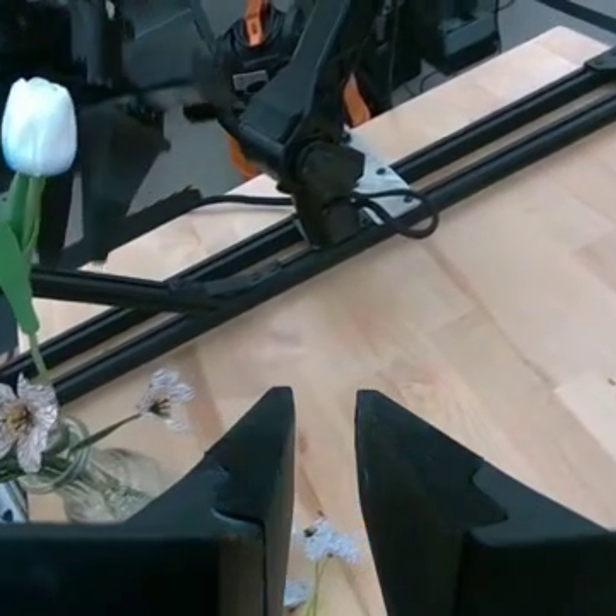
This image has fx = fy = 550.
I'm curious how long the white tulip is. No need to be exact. Approximately 4 centimetres
